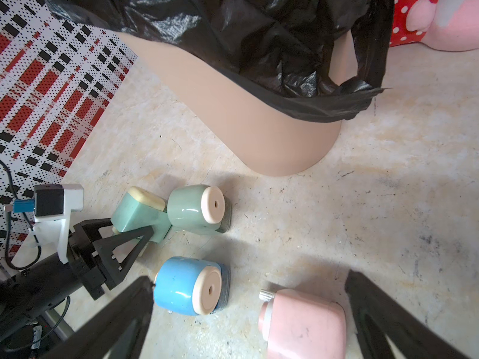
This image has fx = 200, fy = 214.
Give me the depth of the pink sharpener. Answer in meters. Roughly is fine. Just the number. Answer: 0.18
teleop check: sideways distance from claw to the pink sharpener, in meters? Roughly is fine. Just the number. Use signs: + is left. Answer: -0.05
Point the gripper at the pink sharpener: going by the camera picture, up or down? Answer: down
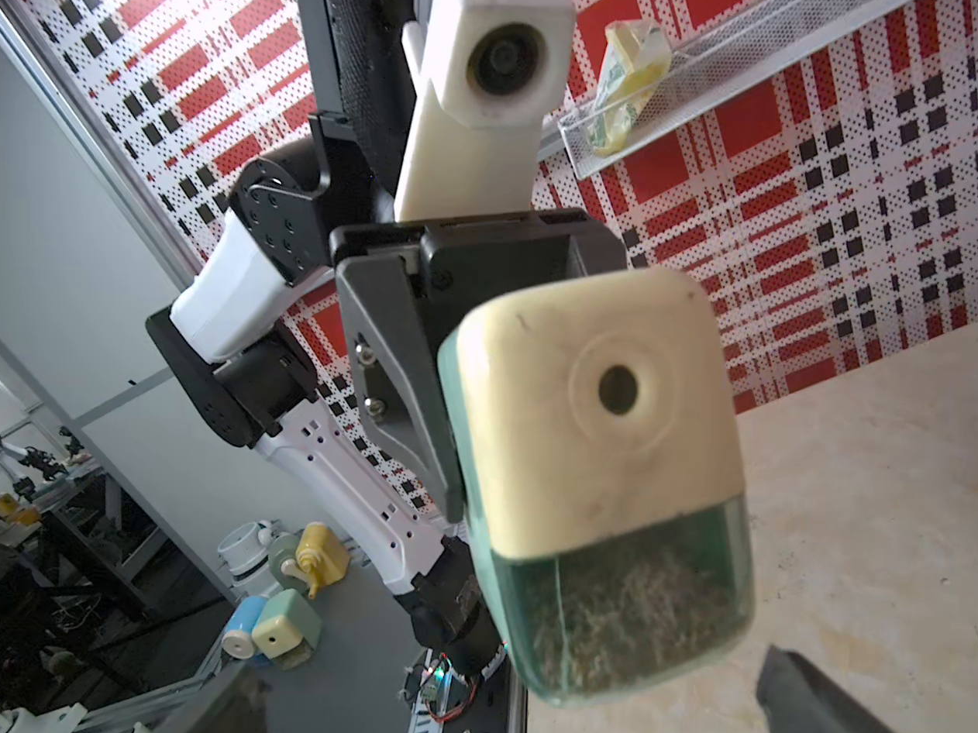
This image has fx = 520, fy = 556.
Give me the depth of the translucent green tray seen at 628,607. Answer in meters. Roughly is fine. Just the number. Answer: 0.10
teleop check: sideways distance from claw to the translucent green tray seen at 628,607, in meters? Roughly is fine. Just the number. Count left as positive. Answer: -0.02
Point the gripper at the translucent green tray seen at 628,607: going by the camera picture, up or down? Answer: up
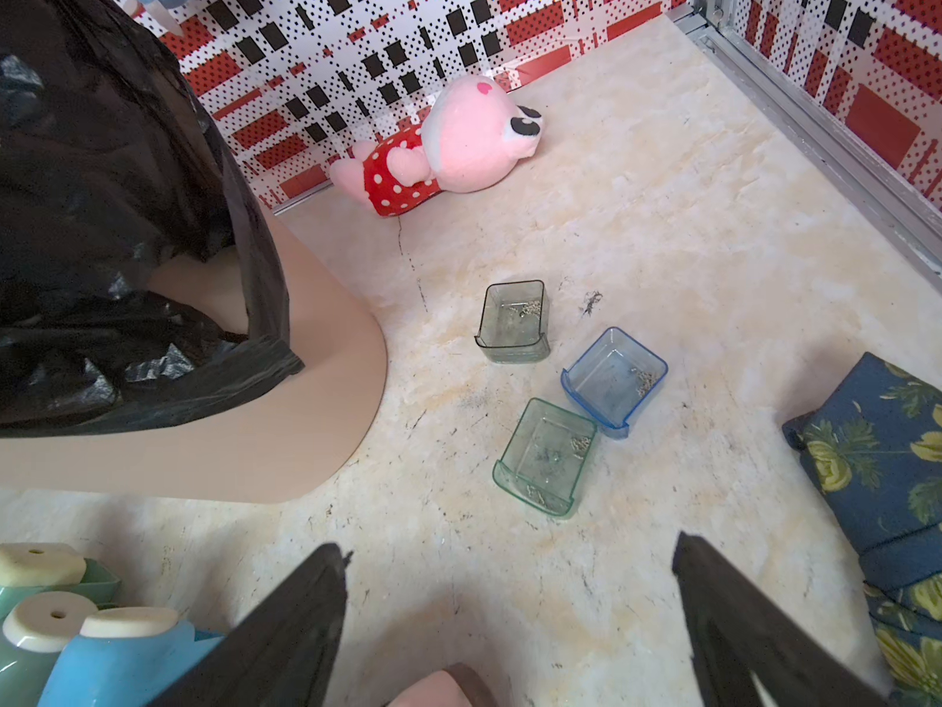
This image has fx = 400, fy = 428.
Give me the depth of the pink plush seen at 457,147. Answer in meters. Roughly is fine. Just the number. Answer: 0.36
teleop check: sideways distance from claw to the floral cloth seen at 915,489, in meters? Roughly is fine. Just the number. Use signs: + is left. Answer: -0.19
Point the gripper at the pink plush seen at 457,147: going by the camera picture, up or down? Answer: up
